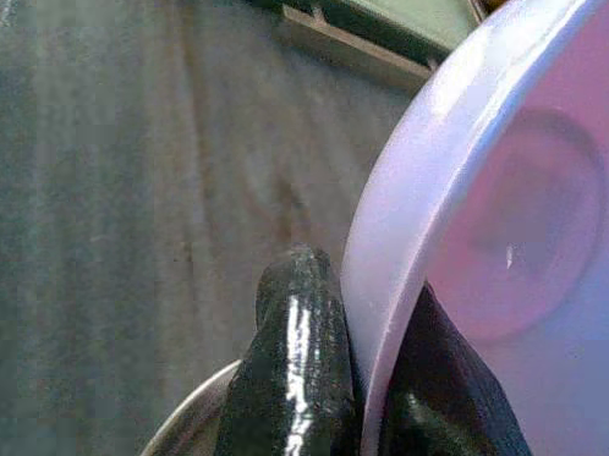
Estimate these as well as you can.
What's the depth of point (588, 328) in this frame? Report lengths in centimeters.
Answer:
It's roughly 14.6 cm from the lens.
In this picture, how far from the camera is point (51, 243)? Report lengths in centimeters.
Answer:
Close to 13.9 cm.
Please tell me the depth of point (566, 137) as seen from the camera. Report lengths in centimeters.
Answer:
12.2 cm, roughly.
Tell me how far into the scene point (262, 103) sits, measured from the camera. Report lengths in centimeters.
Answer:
The depth is 21.3 cm.
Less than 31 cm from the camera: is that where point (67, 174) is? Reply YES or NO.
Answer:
YES
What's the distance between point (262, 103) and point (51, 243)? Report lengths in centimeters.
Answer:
approx 10.8 cm
